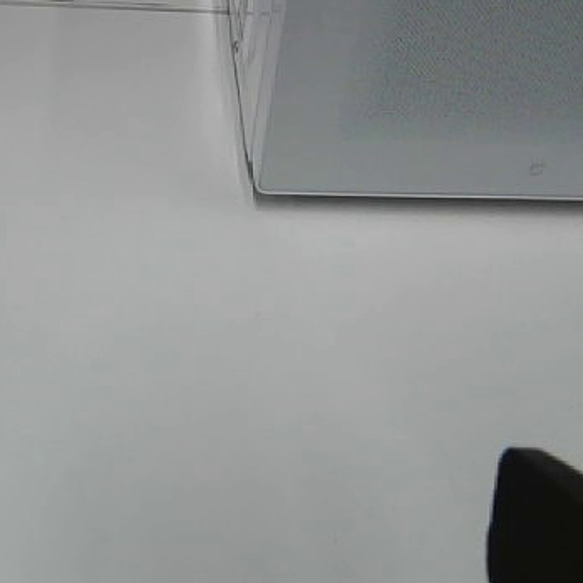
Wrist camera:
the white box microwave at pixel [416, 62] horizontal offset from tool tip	Right by 128 millimeters.
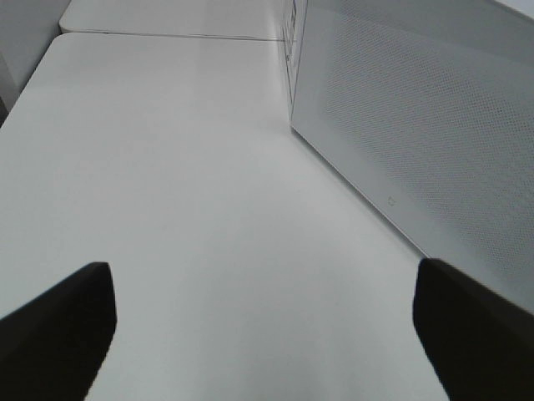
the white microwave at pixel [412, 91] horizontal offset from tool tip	Right by 130 millimeters.
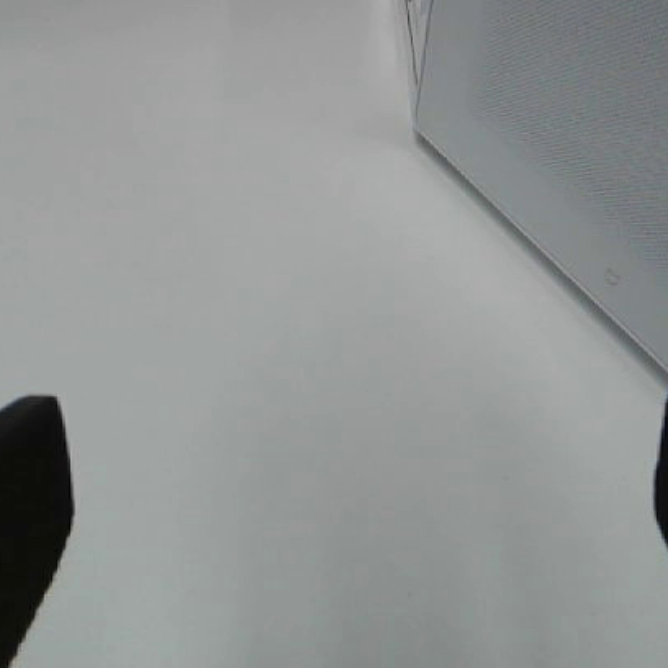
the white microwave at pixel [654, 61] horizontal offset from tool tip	Right by 130 millimeters.
